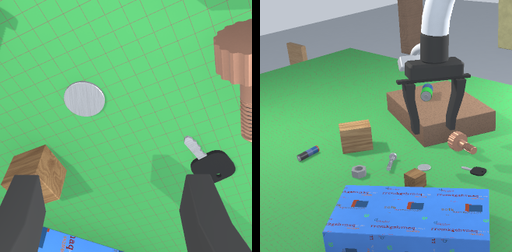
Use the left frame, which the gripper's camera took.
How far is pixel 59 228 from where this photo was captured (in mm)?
278

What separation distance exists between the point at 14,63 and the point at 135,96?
0.237 feet

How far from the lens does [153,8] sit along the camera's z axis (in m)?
0.16

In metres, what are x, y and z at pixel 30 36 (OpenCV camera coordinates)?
(-0.051, -0.048, 0.169)

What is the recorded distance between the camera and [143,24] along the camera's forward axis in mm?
163

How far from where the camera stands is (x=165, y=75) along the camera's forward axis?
181mm

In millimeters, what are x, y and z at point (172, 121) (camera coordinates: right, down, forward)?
(29, -3, 202)

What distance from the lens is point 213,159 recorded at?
0.22m

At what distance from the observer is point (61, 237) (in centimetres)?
27.6

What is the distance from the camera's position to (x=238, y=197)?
0.24 meters

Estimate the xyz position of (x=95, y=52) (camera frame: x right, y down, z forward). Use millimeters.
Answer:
(-17, -40, 174)

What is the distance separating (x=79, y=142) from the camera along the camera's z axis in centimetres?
21.5

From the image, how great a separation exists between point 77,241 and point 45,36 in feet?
0.61

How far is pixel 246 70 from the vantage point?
138 mm

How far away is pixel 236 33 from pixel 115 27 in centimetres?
6.0
